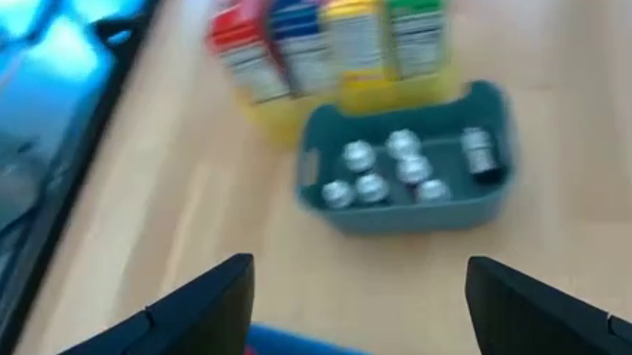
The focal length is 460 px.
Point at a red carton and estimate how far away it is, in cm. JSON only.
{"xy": [237, 34], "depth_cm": 35.4}
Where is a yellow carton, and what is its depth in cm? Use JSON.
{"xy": [351, 12], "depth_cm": 31.8}
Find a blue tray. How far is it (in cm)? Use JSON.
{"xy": [289, 351], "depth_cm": 29.8}
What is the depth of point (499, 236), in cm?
33.7
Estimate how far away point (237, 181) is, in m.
0.45
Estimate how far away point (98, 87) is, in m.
0.58
